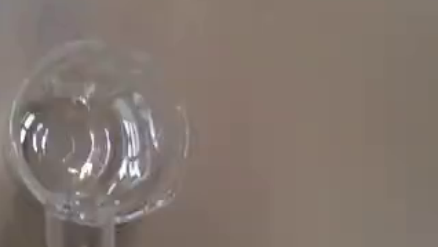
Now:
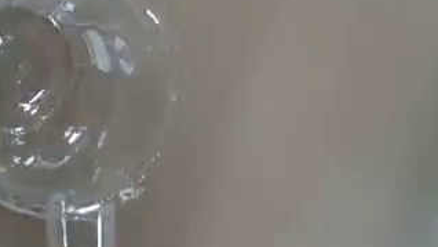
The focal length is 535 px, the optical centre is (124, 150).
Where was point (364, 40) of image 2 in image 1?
[353, 75]
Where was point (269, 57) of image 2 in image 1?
[272, 102]
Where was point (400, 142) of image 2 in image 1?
[416, 157]
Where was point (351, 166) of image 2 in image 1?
[375, 185]
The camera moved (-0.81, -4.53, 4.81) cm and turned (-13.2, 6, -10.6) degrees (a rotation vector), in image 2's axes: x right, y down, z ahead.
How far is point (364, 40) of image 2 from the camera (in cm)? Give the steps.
In image 1: (353, 75)
Lens distortion: small
With the camera's turn undone = (353, 75) rotated by (13.2, -6, 10.6) degrees = (320, -11)
Shift in y = -11 − 40 = -51 px
Pixels from centre = -11 − 150 = -161 px
Depth = (focal length × move down − pixels from centre × move ahead) / shift = (535 × (-4.53) − (-161) × 4.81) / (-51) = (-2423.55 − (-774.41)) / (-51) = -1649.14 / (-51) = 32.3 cm
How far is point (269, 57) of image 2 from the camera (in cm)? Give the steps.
In image 1: (272, 102)
Lens distortion: small
With the camera's turn undone = (272, 102) rotated by (13.2, -6, 10.6) degrees = (236, 0)
Shift in y = 0 − 57 = -57 px
Pixels from centre = 0 − 150 = -150 px
Depth = (focal length × move down − pixels from centre × move ahead) / shift = (535 × (-4.53) − (-150) × 4.81) / (-57) = (-2423.55 − (-721.5)) / (-57) = -1702.05 / (-57) = 29.9 cm
